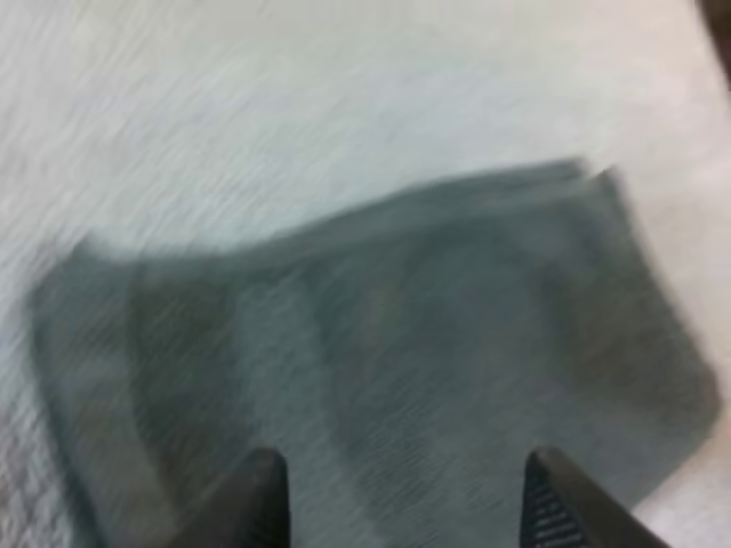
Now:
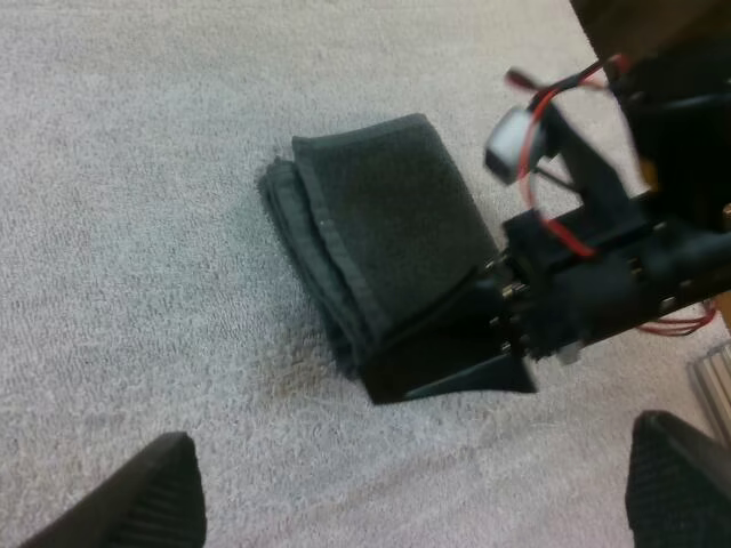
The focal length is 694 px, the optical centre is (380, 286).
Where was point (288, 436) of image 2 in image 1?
out of view
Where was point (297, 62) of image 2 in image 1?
out of view
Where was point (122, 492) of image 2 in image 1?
on the gripper
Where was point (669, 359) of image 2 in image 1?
out of view
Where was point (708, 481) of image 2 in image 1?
on the gripper
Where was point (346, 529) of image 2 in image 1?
out of view
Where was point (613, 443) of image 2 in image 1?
out of view
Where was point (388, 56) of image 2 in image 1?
out of view
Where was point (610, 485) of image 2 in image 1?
out of view
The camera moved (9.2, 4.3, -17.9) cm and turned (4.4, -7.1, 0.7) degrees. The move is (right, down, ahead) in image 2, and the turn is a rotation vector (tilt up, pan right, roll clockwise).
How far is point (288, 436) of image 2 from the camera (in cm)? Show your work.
Match in image 1: out of view, so can't triangulate
Estimated depth ~ 33.9 cm
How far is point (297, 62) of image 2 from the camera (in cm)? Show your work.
Match in image 1: out of view, so can't triangulate
Estimated depth ~ 43.5 cm
